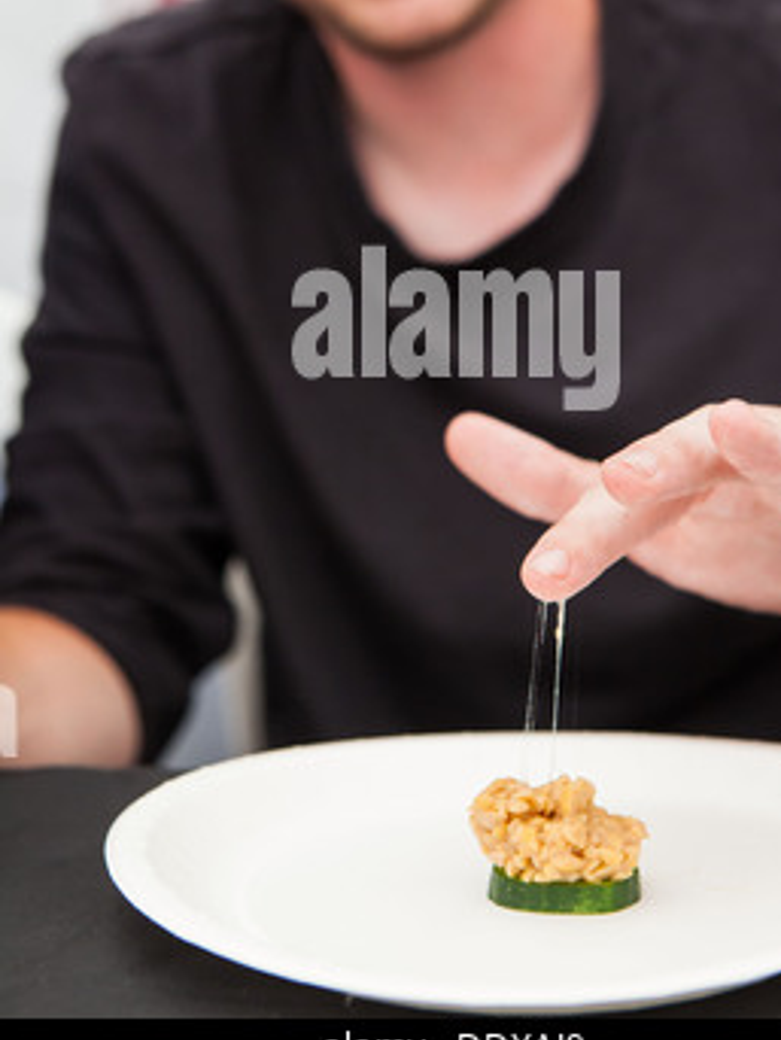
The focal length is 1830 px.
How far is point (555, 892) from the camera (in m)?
0.735
